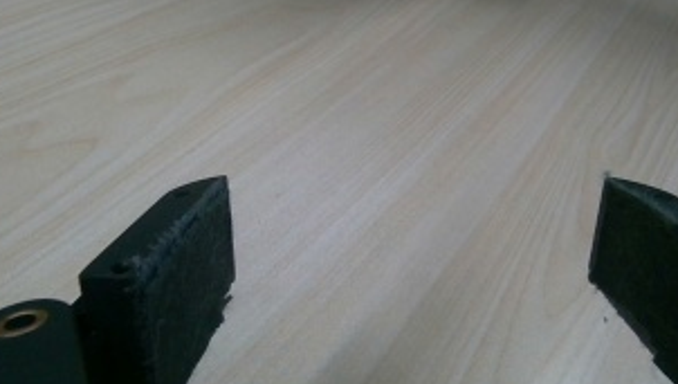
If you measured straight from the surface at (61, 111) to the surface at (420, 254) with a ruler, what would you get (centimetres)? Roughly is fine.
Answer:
15 centimetres.
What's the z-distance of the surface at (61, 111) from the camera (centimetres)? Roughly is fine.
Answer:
19 centimetres.
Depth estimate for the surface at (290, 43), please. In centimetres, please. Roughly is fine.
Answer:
24 centimetres.
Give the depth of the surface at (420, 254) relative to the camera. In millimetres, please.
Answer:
177 millimetres.
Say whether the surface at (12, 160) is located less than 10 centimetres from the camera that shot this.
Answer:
Nope.
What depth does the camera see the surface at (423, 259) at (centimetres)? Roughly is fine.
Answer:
18 centimetres.
